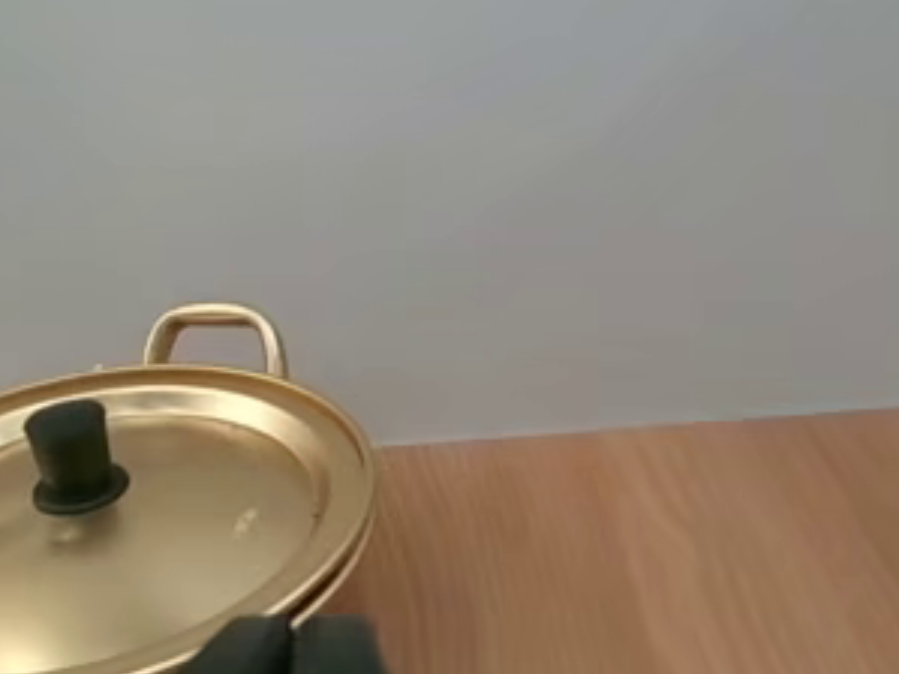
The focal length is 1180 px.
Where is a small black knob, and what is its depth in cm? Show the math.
Pixel: (76, 455)
Opposite edges: (69, 403), (83, 513)
Span in pixels = sqrt((83 - 69)^2 + (513 - 403)^2) = 111 px
Physical span: about 3.1 cm
Distance from the camera = focal length * physical span / span in pixels = 1180 * 3.1 / 111 = 33.0 cm
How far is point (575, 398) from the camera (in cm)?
49.0
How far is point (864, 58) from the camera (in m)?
0.425
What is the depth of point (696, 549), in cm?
41.5
